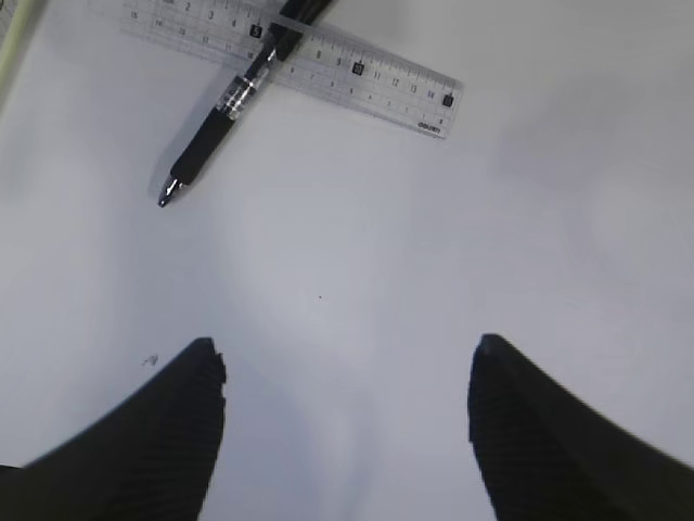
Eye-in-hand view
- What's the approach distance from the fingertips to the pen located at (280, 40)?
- 16.3 centimeters.
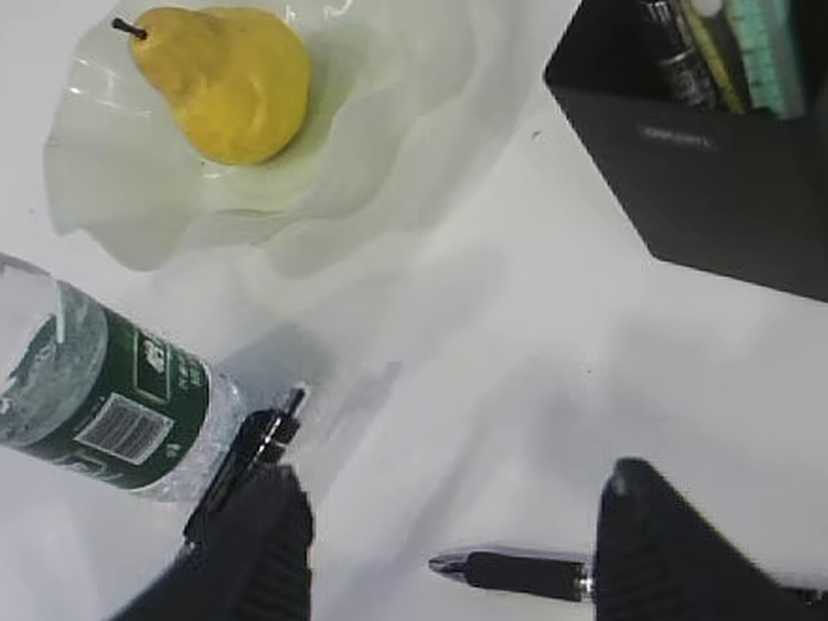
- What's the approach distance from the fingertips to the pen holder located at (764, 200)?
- 13.2 centimeters.
